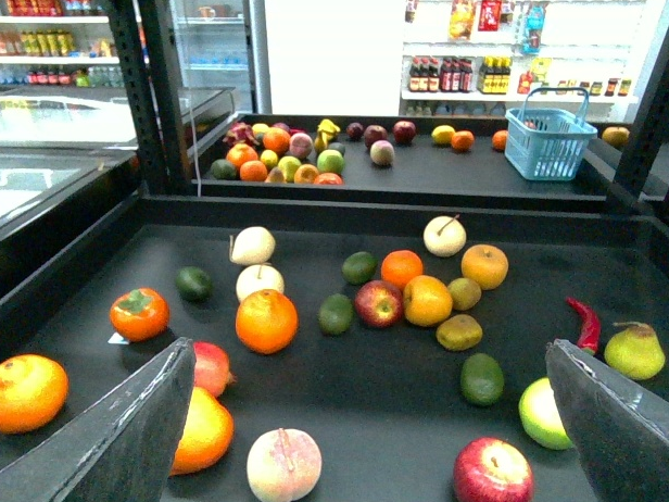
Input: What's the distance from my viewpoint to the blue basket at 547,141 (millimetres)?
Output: 1521 mm.
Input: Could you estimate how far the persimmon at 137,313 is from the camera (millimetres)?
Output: 689 mm.
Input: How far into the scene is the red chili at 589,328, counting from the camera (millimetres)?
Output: 758 mm.
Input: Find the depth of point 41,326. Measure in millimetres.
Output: 769 mm.
